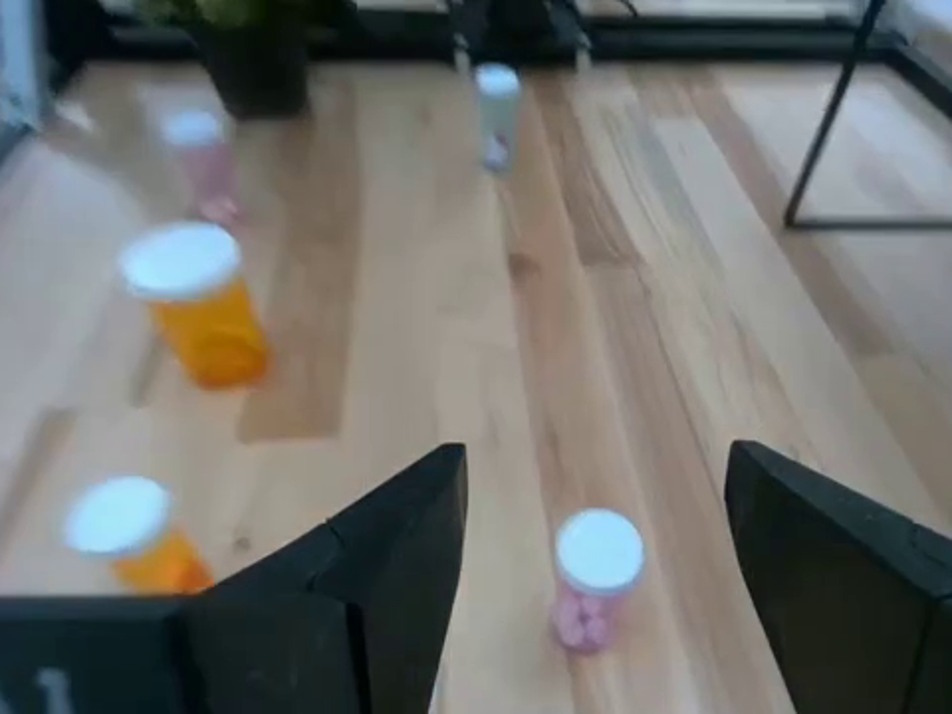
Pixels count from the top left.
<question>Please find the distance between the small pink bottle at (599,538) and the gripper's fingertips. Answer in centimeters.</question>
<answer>9.5 centimeters</answer>
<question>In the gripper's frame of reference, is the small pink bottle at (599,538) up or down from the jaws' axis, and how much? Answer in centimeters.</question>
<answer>down: 6.5 centimeters</answer>
